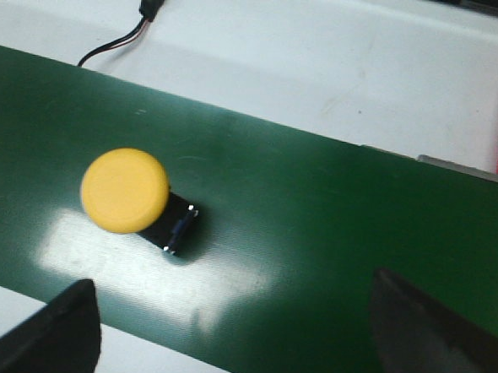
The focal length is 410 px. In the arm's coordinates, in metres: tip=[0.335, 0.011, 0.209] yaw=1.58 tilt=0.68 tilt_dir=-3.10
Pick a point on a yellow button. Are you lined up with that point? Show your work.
Yellow button: at (125, 186)
Spot straight below the gripper: (247, 318)
Gap right in the picture ≈ -0.048 m
Gap up in the picture ≈ 0.051 m
Picture right, in the arm's axes = (cos(yaw), sin(yaw)) = (cos(1.58), sin(1.58)) = (-0.009, 1.000)
Picture up, in the arm's axes = (-sin(yaw), cos(yaw)) = (-1.000, -0.009)
Move = gap right × picture right + gap up × picture up = -0.048 × (-0.009, 1.000) + 0.051 × (-1.000, -0.009) = (-0.051, -0.048) m
New position = tip + move = (0.335, 0.011) + (-0.051, -0.048) = (0.284, -0.037) m
Distance to move = √((-0.051)² + (-0.048)²) = 0.070 m
Lined up (within 0.02 m)? 0.070 ≥ 0.02, so no
